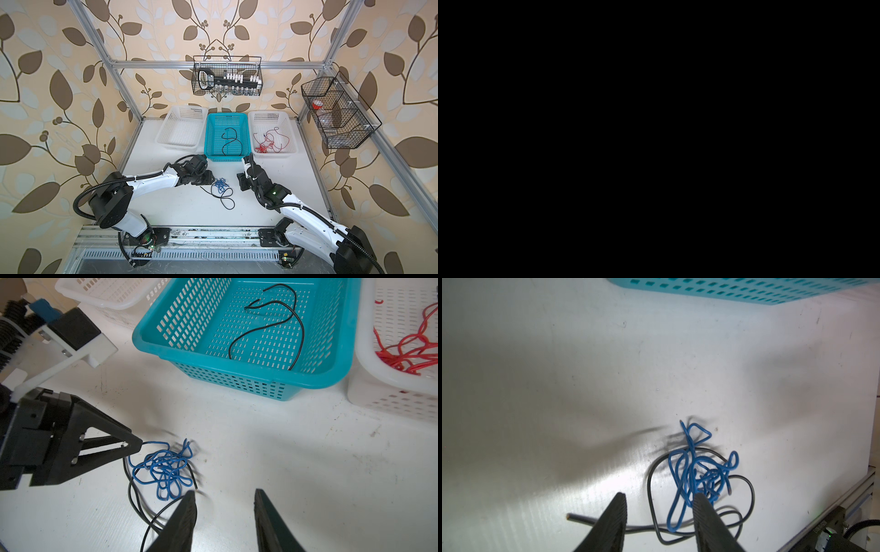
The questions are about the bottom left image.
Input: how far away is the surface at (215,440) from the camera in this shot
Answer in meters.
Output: 0.243 m
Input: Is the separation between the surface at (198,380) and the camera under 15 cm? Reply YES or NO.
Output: NO
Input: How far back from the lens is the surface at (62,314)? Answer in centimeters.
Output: 12.8 cm
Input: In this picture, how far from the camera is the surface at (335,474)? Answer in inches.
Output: 7.7 in
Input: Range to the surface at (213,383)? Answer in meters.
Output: 0.281 m
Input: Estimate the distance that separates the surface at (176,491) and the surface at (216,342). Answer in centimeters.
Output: 26.9 cm
